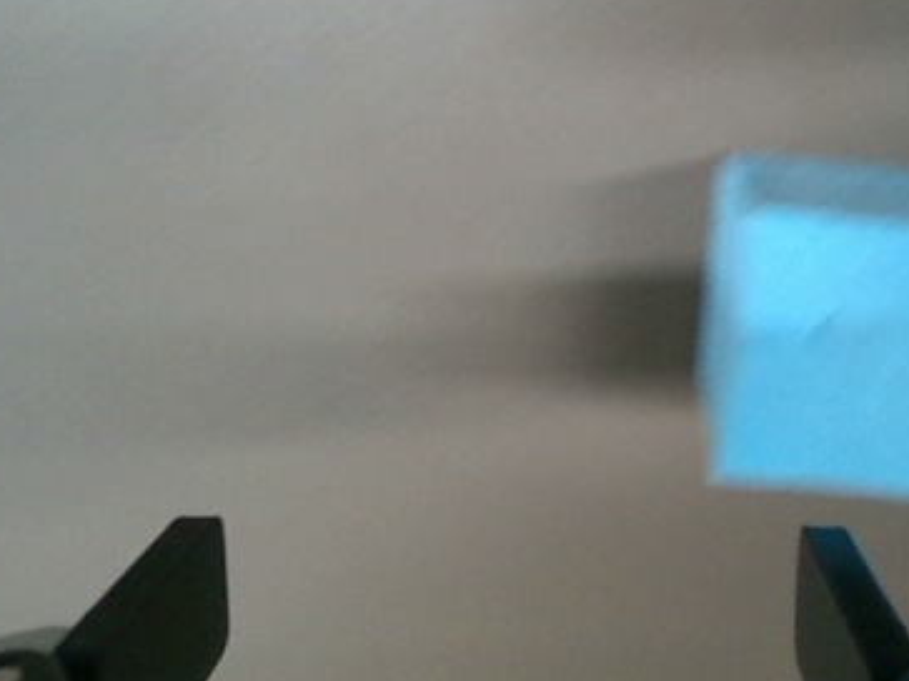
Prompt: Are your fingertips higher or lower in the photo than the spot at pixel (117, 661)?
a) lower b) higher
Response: b

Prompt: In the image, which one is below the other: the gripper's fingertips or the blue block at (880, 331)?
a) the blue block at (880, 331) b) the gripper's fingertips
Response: b

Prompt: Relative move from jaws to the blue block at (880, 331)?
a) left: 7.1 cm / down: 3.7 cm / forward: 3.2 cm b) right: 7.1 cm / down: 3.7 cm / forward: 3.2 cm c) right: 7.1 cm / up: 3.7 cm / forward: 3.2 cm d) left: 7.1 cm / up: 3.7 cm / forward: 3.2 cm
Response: c

